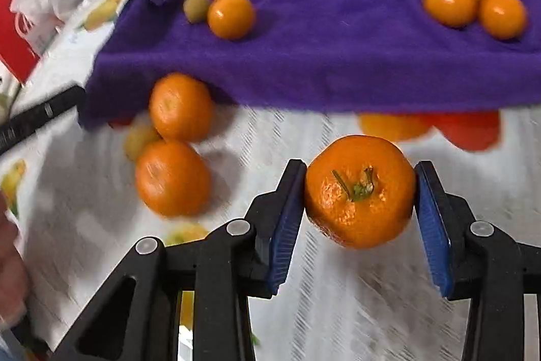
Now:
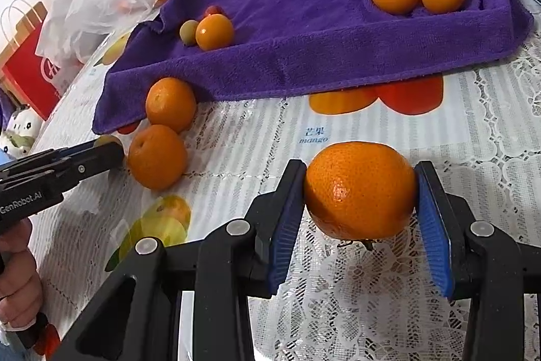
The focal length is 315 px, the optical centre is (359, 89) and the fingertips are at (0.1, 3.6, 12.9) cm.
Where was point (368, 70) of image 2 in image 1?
[429, 97]
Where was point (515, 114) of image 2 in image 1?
out of view
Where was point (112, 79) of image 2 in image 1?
[105, 63]
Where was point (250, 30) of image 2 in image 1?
[274, 17]
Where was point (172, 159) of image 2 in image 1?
[190, 181]
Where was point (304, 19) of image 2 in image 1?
[341, 14]
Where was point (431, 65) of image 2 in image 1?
[494, 101]
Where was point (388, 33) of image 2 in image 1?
[464, 65]
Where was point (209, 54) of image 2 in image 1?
[234, 51]
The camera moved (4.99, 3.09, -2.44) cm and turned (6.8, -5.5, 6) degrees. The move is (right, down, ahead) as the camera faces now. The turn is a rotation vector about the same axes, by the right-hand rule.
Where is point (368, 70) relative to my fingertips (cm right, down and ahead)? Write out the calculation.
Same point in image 1: (429, 97)
Lens distortion: small
Without the rotation = (429, 97) rotated by (-6.8, 5.5, -6) degrees = (465, 126)
Shift in x = 465 - 368 = 97 px
Pixels from centre = 465 - 359 = 106 px
Depth = (focal length · move right - pixels from centre · move ahead) / shift = (315 · 4.99 - 106 · (-2.44)) / 97 = (1571.85 - (-258.64)) / 97 = 1830.49 / 97 = 18.9 cm
Right of the camera = (x - centre x) · depth / focal length = (368 - 359) · 18.9 / 315 = 0.5 cm
Down from the camera = (y - centre y) · depth / focal length = (70 - 89) · 18.9 / 315 = -1.1 cm
Offset = (right, down, depth) - fingertips = (0.5, -1.1, 18.9) - (0.1, 3.6, 12.9) = (0.4, -4.7, 6.0) cm
Between the fingers? no
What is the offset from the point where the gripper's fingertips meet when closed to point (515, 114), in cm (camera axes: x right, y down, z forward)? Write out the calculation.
Same point in image 1: out of view, so can't triangulate
Depth ≈ 15.4 cm
Right of the camera ≈ 8.4 cm
Down from the camera ≈ 1.4 cm
Offset = (right, down, depth) - fingertips = (8.4, 1.4, 15.4) - (0.1, 3.6, 12.9) = (8.3, -2.2, 2.5) cm
Between the fingers? no
